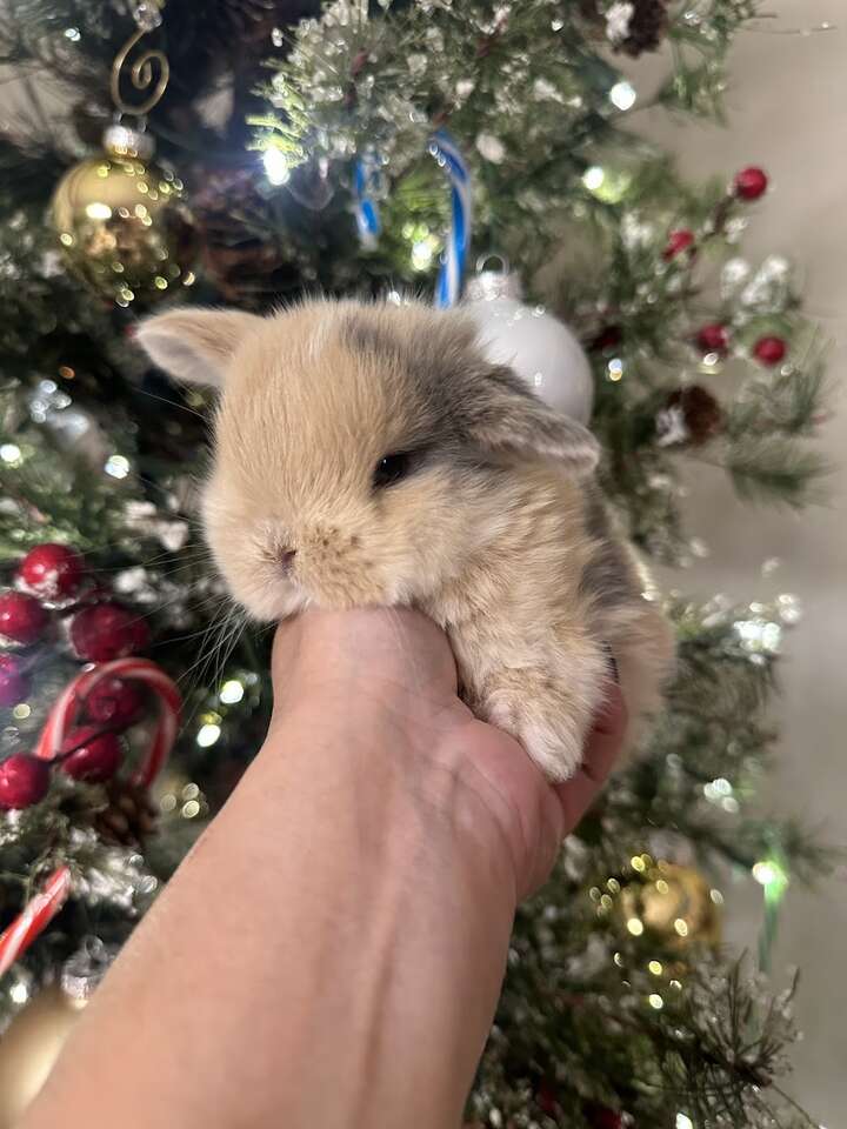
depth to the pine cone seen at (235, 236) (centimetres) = 33.8
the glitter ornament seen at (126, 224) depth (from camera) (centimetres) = 29.4
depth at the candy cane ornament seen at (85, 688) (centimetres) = 28.4
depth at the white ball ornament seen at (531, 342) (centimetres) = 30.6
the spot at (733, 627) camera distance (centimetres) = 42.3
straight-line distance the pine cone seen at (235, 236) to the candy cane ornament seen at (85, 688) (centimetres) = 17.9
